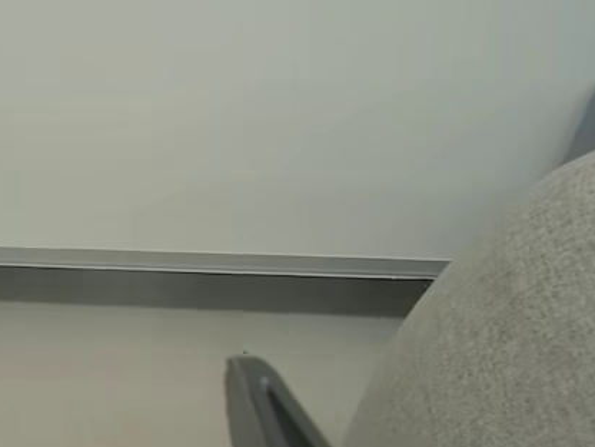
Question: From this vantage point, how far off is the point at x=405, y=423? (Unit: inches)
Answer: approx. 10 in

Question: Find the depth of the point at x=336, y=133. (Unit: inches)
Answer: approx. 20 in

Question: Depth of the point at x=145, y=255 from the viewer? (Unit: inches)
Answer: approx. 22 in

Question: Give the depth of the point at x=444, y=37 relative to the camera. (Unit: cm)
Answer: approx. 49 cm

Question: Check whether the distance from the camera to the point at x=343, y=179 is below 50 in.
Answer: yes

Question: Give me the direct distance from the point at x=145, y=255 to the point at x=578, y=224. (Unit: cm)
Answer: approx. 38 cm

